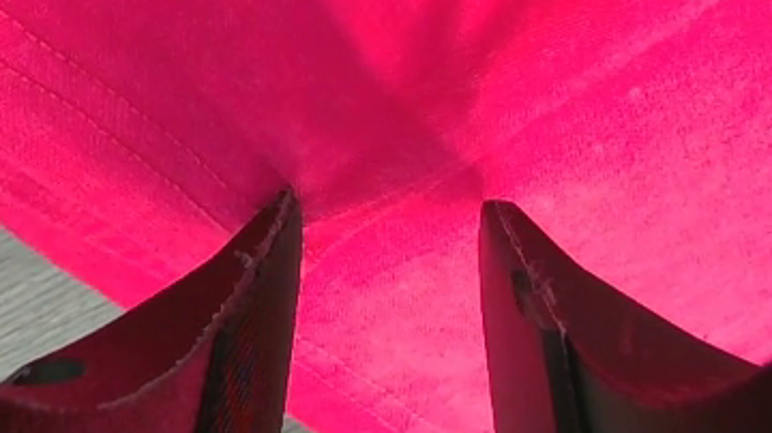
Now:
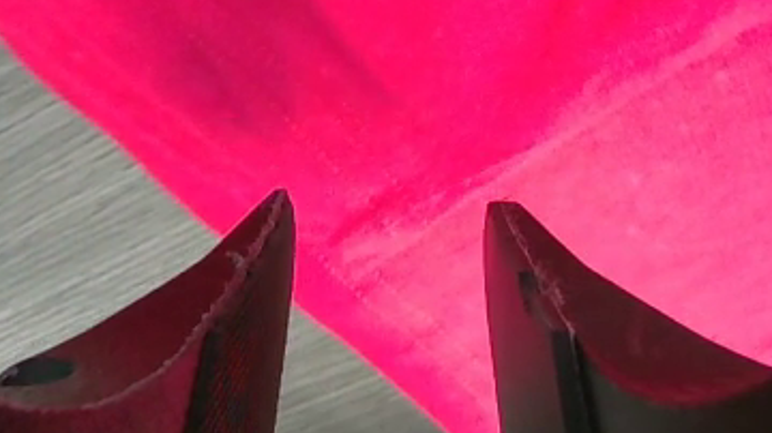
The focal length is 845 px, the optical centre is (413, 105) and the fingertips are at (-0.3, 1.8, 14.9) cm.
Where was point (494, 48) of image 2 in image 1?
[370, 71]
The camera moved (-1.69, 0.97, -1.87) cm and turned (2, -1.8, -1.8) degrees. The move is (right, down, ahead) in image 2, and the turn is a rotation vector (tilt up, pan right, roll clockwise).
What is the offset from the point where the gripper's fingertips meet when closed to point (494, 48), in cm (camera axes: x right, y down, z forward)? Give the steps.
Same point in image 1: (370, 71)
Lens distortion: small
With the camera's turn undone = (370, 71) rotated by (-2, 1.8, 1.8) degrees = (397, 100)
Parallax in x = 397 − 494 = -97 px
Pixels from centre = 397 − 413 = -16 px
Depth = (focal length × move right − pixels from centre × move ahead) ÷ parallax = (845 × (-1.69) − (-16) × (-1.87)) ÷ (-97) = (-1428.05 − 29.92) ÷ (-97) = -1457.97 ÷ (-97) = 15.0 cm
Right of the camera = (x − centre x) × depth ÷ focal length = (494 − 413) × 15.0 ÷ 845 = 1.4 cm
Down from the camera = (y − centre y) × depth ÷ focal length = (48 − 105) × 15.0 ÷ 845 = -1.0 cm
From the fingertips = (right, down, depth) − fingertips = (1.4, -1.0, 15.0) − (-0.3, 1.8, 14.9) = (1.7, -2.8, 0.1) cm
Between the fingers? no
